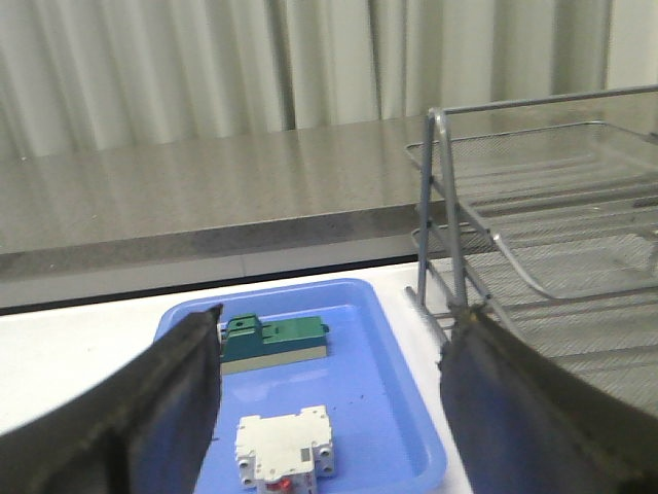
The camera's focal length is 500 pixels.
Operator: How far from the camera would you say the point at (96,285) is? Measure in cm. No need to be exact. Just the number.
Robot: 74
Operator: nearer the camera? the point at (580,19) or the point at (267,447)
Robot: point at (267,447)
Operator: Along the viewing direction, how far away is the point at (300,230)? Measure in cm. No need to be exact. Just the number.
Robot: 73
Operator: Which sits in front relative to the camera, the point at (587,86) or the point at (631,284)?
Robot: point at (631,284)
